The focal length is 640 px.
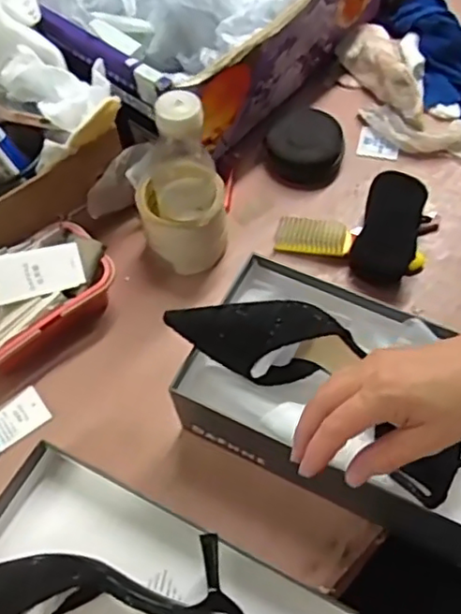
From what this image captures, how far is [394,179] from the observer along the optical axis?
0.690 metres

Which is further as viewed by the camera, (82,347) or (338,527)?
(82,347)

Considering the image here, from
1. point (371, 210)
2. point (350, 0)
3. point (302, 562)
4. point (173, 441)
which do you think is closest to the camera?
point (302, 562)

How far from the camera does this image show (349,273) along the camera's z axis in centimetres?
68.0

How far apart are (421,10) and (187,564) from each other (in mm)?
731

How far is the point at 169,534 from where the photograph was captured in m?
0.556

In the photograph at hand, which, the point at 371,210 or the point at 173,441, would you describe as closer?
the point at 173,441

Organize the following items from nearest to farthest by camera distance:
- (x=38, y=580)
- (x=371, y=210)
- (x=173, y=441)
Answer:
1. (x=38, y=580)
2. (x=173, y=441)
3. (x=371, y=210)

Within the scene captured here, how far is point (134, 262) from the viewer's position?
2.254 ft

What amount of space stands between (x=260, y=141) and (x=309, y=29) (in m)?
0.142

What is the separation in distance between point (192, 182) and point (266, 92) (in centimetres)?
16.7

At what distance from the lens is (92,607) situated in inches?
20.54

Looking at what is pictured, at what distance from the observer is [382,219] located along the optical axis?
0.682m

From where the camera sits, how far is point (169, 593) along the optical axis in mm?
526

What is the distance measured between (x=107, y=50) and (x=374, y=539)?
52.6cm

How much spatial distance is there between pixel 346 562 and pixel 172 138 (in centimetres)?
39.3

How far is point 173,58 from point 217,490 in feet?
1.651

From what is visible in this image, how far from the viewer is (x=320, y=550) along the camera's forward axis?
546mm

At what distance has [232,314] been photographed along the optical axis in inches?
20.14

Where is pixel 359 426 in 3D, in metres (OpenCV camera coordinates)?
(0.077, 0.072, 0.384)

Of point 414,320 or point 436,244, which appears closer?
point 414,320

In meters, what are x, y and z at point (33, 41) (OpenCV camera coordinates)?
(-0.199, -0.268, 0.657)

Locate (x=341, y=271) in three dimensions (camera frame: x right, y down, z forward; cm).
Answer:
(11.8, -3.7, 68.3)
